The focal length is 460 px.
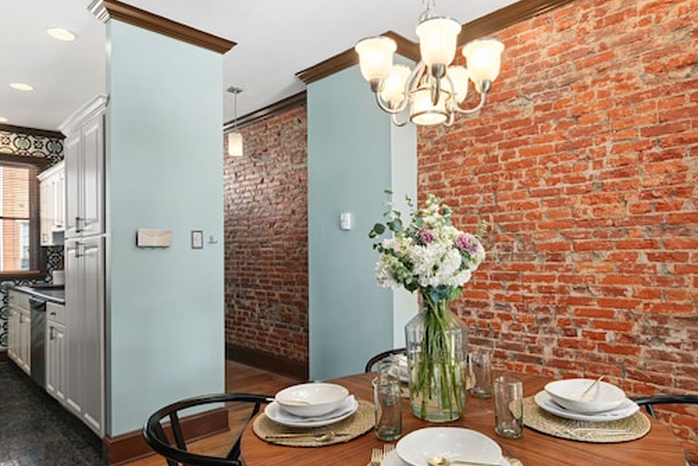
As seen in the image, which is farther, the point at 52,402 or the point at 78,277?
the point at 52,402

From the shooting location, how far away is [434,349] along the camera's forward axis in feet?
4.46

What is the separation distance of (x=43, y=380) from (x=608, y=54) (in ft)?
16.0

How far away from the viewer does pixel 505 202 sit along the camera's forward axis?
115 inches

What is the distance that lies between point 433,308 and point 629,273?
5.25 feet

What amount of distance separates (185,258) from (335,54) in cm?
189

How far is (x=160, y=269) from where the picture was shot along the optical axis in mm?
3038

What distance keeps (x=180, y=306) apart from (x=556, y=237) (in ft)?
8.05

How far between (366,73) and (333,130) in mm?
1742

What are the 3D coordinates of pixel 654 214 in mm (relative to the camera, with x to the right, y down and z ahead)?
(1593, -94, 2280)

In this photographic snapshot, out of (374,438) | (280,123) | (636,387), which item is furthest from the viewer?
(280,123)

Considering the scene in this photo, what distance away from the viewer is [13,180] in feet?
18.9

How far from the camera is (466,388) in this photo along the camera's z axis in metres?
1.45

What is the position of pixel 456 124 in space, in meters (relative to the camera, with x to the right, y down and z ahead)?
(0.77, -0.76, 3.23)

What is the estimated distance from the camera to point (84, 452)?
294 cm

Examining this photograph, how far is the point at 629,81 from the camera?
241 cm

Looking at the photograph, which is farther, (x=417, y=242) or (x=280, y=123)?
(x=280, y=123)

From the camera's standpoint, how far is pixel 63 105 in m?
4.98

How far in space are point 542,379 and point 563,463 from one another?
30.7 inches

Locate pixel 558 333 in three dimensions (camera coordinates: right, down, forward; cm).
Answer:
(126, 60, 263)

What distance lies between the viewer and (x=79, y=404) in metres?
3.28

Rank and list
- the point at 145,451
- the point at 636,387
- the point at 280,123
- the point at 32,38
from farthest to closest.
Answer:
1. the point at 280,123
2. the point at 32,38
3. the point at 145,451
4. the point at 636,387
